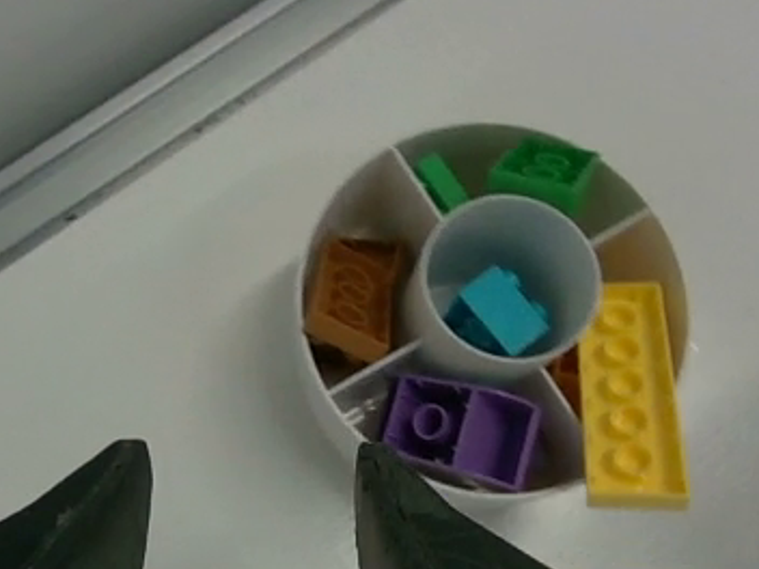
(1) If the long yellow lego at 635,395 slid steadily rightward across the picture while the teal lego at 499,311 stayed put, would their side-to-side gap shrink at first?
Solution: no
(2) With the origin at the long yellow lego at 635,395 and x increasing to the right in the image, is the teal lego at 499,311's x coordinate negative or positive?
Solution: negative
